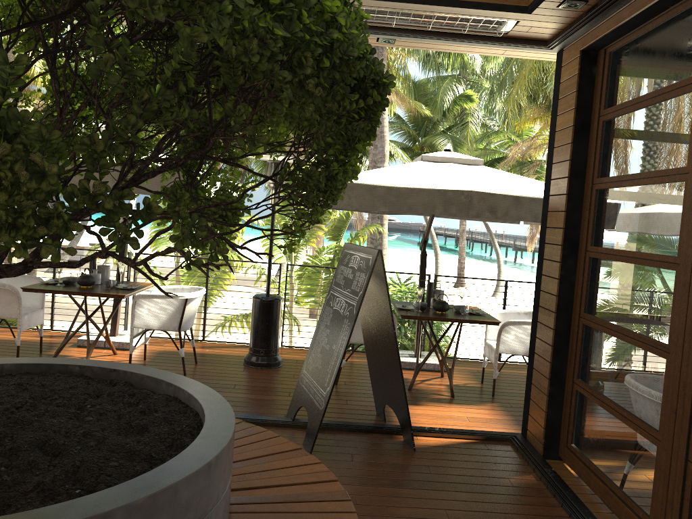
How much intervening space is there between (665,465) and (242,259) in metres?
8.43

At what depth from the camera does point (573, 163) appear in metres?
4.11

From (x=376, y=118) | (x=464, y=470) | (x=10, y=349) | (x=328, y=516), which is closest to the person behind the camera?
(x=376, y=118)

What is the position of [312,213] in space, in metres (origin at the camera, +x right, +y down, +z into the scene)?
(-0.09, -0.09, 1.66)

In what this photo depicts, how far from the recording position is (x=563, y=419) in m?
4.18

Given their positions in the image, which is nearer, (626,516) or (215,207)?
(215,207)

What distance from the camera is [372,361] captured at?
4728 mm

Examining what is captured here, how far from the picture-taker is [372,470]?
3808 millimetres

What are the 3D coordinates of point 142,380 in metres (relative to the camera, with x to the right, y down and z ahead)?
(-0.88, 0.58, 2.60)

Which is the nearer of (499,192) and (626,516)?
(626,516)

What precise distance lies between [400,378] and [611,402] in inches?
52.8

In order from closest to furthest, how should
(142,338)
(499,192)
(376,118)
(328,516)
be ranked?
(376,118)
(328,516)
(499,192)
(142,338)

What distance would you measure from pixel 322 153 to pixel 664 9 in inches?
108

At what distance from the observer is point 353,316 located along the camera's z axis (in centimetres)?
402

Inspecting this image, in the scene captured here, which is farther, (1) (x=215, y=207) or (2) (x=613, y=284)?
(2) (x=613, y=284)

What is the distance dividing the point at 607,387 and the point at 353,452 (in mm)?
1686

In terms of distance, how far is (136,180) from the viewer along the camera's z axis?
1820 mm

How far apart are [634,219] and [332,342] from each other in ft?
6.88

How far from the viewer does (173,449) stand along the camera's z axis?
1962 millimetres

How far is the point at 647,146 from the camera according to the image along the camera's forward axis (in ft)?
11.1

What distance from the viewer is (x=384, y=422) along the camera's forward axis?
4740mm

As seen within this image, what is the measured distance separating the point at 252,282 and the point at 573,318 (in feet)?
88.4

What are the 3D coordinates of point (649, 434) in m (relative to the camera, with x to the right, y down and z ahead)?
(1.58, 0.97, 3.12)
